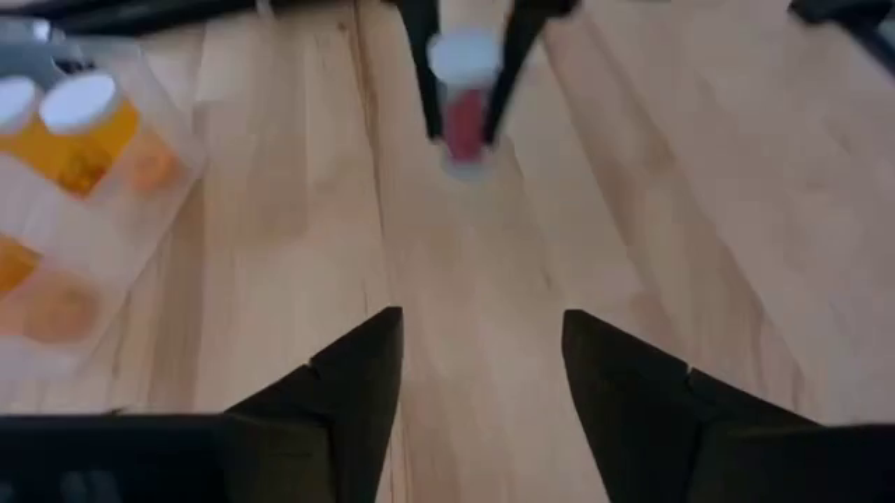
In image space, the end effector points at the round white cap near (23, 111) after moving up.
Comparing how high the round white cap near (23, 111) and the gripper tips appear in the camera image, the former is higher.
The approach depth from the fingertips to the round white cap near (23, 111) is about 18cm.
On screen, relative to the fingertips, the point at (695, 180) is higher.
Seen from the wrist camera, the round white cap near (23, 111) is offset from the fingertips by 27cm to the left.
